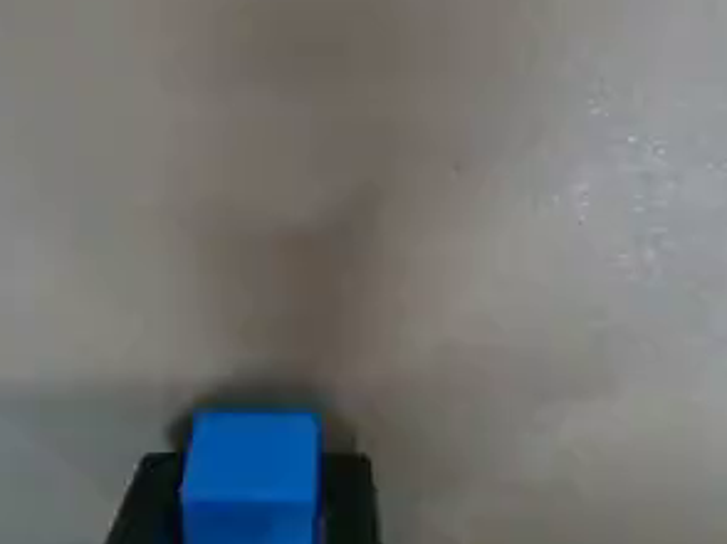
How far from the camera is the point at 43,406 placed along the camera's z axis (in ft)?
0.505

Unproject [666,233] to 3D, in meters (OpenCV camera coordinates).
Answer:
(0.044, -0.006, 0.142)

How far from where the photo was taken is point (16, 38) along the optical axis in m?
0.126

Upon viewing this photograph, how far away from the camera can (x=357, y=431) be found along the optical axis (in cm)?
15.7

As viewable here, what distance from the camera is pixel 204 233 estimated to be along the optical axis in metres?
0.140

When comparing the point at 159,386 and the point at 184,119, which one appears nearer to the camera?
the point at 184,119

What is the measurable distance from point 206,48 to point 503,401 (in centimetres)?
7.2

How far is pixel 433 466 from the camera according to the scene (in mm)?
161

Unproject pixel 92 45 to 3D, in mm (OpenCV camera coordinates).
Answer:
(-37, -31, 127)

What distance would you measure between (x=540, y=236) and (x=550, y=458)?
0.131 feet

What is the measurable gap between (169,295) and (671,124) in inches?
3.03

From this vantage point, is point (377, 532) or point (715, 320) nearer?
point (377, 532)

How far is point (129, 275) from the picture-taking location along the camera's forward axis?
0.143 metres

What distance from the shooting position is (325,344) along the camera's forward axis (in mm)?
150

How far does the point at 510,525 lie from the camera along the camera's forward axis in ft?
0.547

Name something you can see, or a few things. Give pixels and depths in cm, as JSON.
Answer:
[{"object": "blue magnetic cube", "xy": [253, 468], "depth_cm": 14.1}]

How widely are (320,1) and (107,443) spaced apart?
0.080 meters
